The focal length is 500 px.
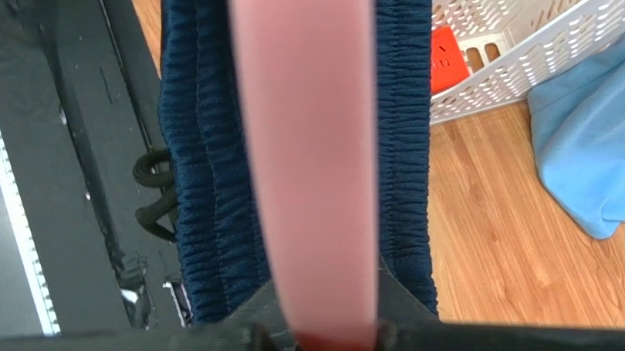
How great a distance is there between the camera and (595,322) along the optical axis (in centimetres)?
50.0

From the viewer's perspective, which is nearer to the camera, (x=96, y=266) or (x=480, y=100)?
(x=96, y=266)

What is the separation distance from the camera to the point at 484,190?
51.7 centimetres

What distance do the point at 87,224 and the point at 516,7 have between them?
1.562ft

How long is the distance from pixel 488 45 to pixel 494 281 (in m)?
0.262

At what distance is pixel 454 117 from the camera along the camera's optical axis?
524 mm

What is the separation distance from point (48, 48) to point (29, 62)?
2.2 cm

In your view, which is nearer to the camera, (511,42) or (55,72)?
(55,72)

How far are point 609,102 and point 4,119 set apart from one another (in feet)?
1.806

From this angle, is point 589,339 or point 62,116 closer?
point 589,339

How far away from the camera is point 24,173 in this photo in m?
0.463

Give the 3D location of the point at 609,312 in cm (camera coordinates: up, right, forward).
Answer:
(-14.6, 31.7, 50.5)

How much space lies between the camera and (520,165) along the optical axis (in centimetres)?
52.8

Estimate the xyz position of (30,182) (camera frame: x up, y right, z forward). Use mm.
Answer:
(-6, -253, 462)

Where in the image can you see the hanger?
[304,116]

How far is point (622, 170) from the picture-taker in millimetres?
517

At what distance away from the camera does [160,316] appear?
1.484ft

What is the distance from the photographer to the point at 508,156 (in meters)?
0.528
